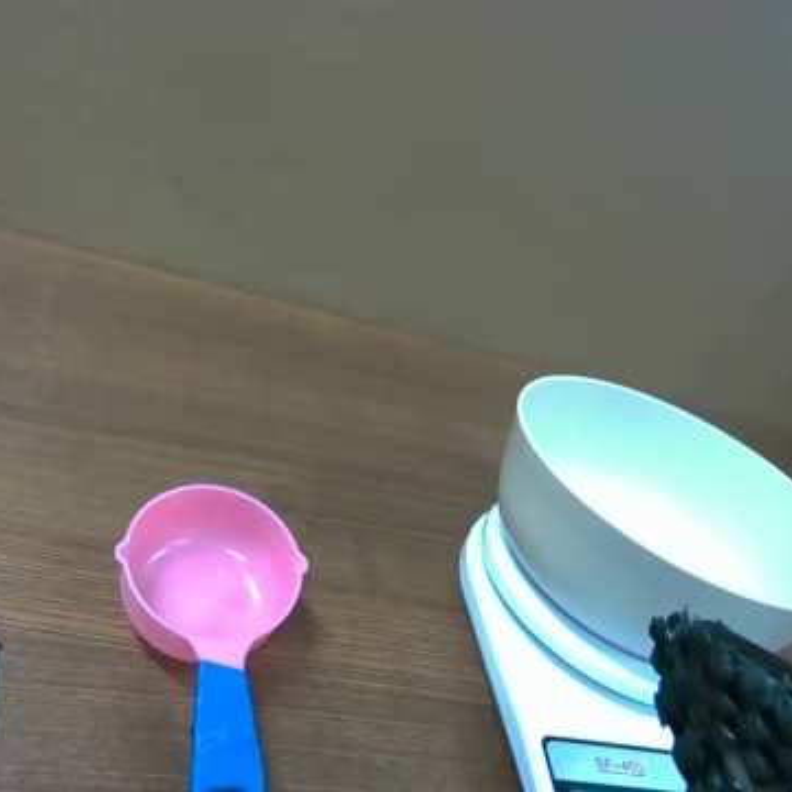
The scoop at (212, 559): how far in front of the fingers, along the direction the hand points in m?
0.189

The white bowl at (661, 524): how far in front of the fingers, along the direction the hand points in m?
0.261

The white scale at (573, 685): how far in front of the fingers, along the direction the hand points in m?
0.151

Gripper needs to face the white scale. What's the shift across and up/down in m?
right 0.100; down 0.174

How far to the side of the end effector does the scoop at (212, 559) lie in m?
left 0.059

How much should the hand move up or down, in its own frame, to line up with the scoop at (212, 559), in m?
down 0.137

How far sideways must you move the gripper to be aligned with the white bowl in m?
right 0.181

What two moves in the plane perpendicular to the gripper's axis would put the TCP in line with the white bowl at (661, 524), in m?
right 0.181; down 0.170

